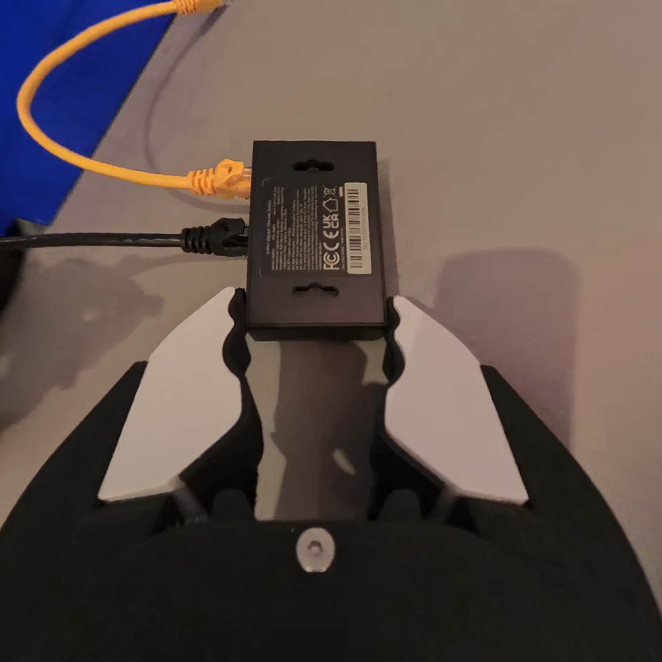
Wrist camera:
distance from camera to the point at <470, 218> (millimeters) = 140
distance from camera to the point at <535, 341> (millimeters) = 125
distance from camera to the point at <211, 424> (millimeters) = 71
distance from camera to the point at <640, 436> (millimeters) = 110
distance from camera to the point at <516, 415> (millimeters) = 78
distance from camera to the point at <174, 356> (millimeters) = 89
